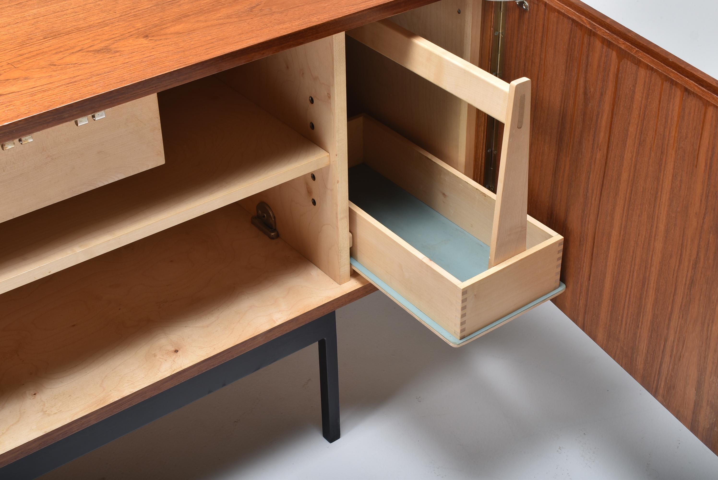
The depth at the vertical divider panel at (319,127) is 176 centimeters.
The depth at the black metal leg at (329,384) is 207 centimeters.
The depth at the spot at pixel (266,30) is 160 centimeters.
The depth at the spot at pixel (200,288) is 189 centimeters.
The depth at the spot at pixel (174,138) is 183 centimeters.
